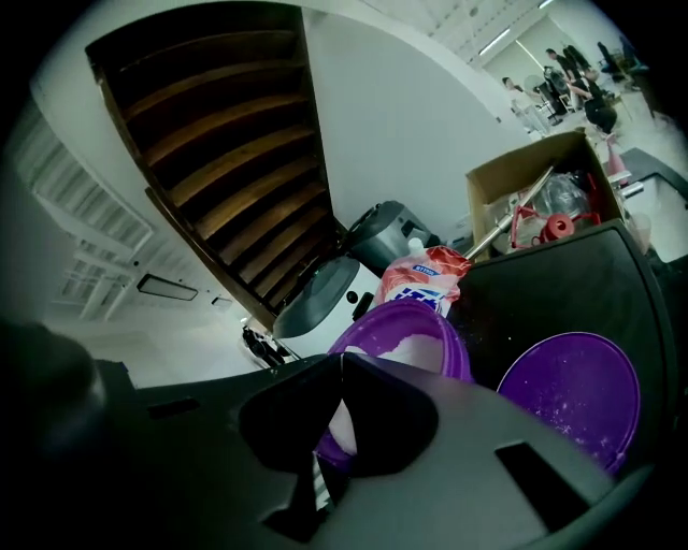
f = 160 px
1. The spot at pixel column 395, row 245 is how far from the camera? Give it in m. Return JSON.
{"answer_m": 0.999}
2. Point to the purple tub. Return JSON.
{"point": [414, 321]}
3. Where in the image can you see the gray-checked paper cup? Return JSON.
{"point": null}
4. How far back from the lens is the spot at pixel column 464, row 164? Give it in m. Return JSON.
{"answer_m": 0.755}
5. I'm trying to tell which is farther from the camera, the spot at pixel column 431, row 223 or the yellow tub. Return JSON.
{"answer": null}
